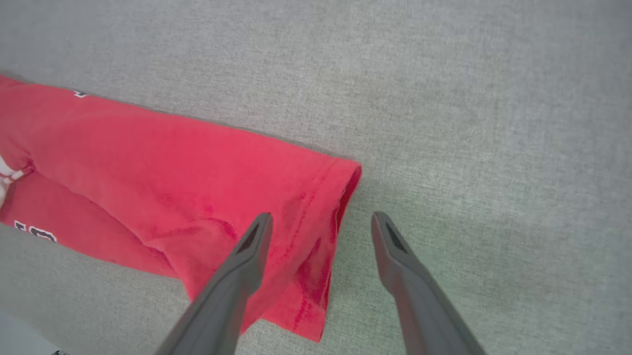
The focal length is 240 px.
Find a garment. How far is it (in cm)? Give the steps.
Pixel: (145, 188)
Opposite edges: (145, 270), (182, 117)
Size in the image = √((182 - 145)² + (270 - 117)²) = 157 px
Actual size ≈ 11.3 cm
Distance = focal length · actual size / size in the image = 240 · 11.3 / 157 = 17.3 cm
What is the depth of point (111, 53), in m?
0.216
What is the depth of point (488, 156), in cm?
14.0
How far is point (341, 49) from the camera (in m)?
0.169
